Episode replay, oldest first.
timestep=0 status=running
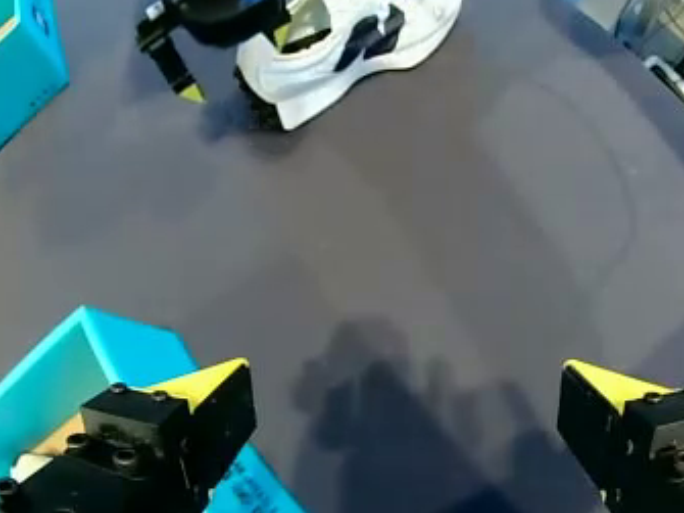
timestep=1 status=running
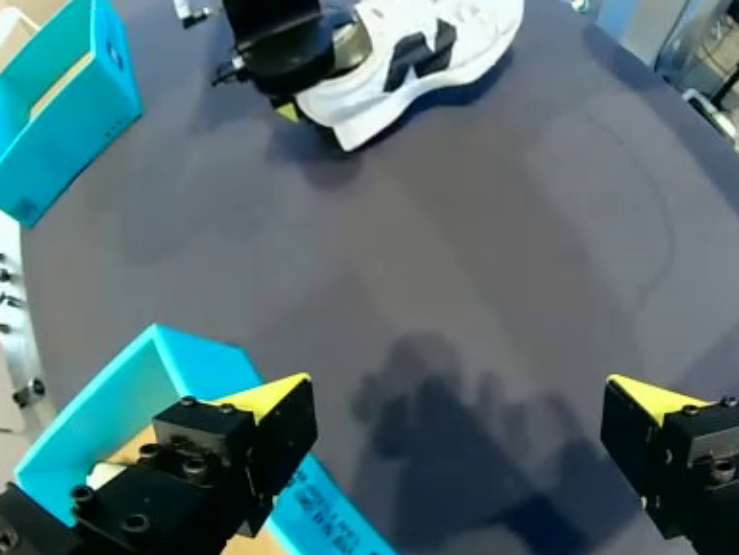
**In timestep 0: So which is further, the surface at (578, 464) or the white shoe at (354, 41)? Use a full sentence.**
Of the surface at (578, 464) and the white shoe at (354, 41), the one farther from the camera is the white shoe at (354, 41).

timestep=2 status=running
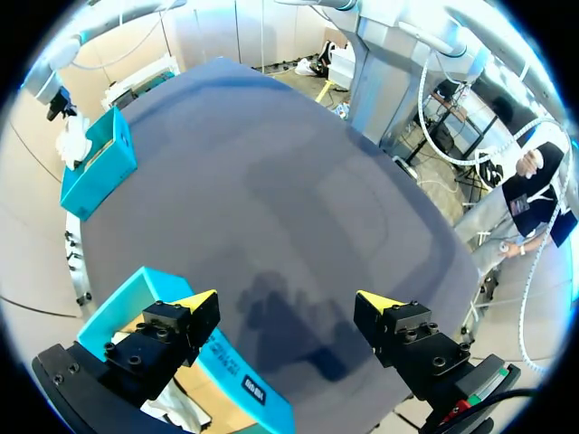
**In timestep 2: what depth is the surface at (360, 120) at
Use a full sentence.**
Looking through the camera, the surface at (360, 120) is about 80.0 centimeters away.

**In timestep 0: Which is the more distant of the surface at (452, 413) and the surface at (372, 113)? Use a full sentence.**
Of the surface at (452, 413) and the surface at (372, 113), the camera is farther from the surface at (372, 113).

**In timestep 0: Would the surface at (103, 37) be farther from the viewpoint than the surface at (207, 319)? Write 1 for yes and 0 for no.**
1

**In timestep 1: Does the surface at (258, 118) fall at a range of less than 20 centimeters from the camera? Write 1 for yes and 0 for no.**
0

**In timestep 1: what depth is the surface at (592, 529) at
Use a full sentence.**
Along the camera's viewing axis, the surface at (592, 529) is 30.0 centimeters out.

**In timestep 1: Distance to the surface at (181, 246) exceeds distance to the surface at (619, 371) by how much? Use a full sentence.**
Subtracting the depth of the surface at (619, 371) from that of the surface at (181, 246) gives 11.7 centimeters.

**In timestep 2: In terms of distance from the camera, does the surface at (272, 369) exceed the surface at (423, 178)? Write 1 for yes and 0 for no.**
0

